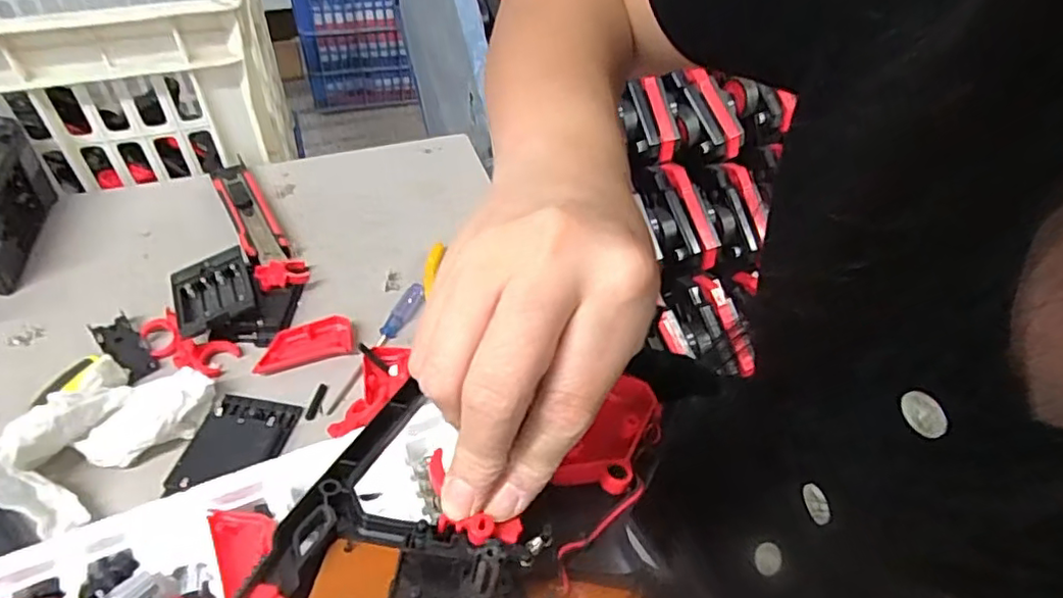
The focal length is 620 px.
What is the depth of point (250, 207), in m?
0.533
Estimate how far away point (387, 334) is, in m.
0.440
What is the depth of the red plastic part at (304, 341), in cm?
44.3
